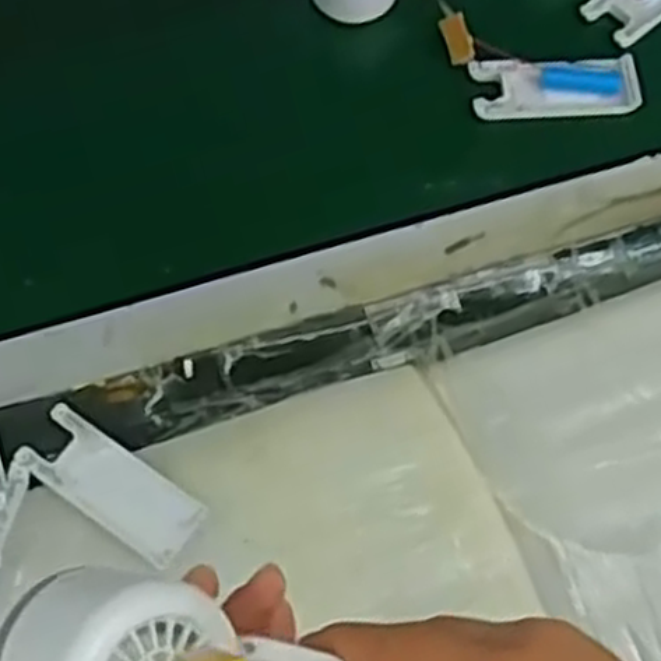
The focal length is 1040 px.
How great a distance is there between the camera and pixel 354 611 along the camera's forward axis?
524mm

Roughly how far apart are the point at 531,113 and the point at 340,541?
30.0 cm

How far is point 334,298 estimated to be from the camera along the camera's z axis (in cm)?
60.7

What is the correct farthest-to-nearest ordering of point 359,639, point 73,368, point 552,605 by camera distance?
point 73,368 → point 552,605 → point 359,639

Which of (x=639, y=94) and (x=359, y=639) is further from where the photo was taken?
(x=639, y=94)

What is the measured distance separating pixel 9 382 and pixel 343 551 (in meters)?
0.212

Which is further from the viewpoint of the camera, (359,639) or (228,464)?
(228,464)

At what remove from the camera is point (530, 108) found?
65.7cm

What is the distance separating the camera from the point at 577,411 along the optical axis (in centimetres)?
57.5

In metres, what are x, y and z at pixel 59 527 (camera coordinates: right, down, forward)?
(-0.140, 0.102, 0.537)

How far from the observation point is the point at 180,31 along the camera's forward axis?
0.853 meters

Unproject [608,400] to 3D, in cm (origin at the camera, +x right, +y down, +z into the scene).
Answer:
(15.4, 3.9, 57.7)

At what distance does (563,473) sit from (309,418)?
0.140 meters

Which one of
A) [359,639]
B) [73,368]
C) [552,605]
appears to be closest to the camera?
[359,639]

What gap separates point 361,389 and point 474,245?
11.5 cm

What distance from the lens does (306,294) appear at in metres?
0.608

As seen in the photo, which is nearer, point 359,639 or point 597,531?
point 359,639

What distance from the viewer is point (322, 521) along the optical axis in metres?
0.541

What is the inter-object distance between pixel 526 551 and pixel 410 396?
0.337ft

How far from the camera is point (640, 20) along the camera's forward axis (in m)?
0.678

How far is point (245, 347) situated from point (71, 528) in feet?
0.454

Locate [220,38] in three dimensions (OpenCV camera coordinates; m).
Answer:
(-0.090, -0.239, 0.843)

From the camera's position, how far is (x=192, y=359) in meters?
0.585
